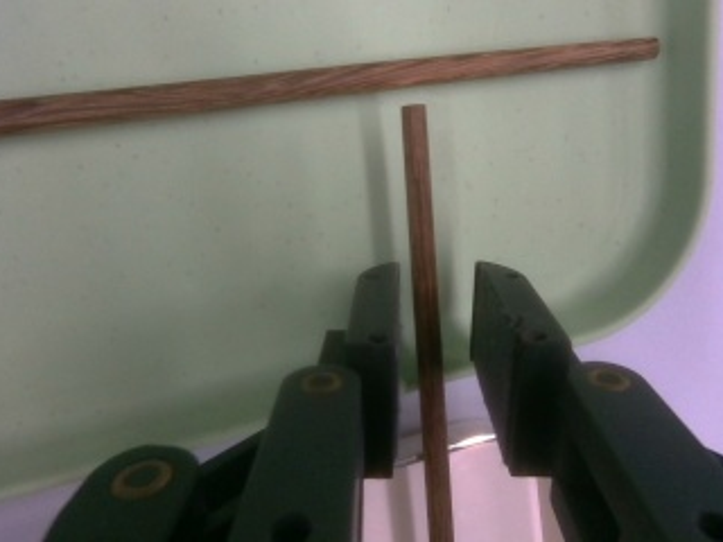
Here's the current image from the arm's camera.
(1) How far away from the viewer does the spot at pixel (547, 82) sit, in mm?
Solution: 103
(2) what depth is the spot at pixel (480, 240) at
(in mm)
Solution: 109
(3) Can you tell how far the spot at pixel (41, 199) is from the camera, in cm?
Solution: 8.9
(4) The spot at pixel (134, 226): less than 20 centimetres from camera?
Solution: Yes
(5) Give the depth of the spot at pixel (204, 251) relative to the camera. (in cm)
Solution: 9.7
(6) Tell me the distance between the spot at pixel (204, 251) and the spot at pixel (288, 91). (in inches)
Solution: 1.4
